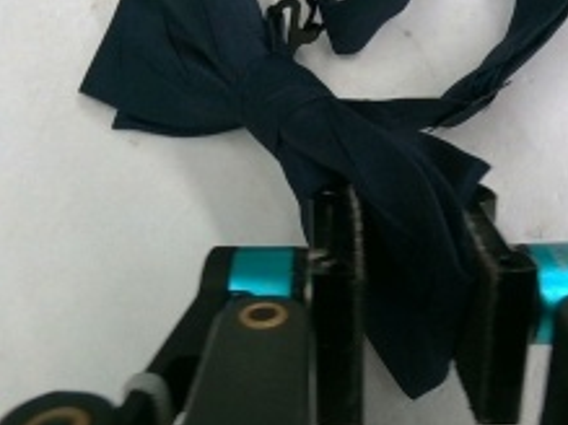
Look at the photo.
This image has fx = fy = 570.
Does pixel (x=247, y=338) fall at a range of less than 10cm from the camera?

Yes.

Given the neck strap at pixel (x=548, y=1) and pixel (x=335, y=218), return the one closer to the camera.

pixel (x=335, y=218)

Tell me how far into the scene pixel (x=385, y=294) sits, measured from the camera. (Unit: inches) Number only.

4

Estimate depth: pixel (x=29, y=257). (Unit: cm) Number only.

14

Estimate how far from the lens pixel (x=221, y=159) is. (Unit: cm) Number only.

13

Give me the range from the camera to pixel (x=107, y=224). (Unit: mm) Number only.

135

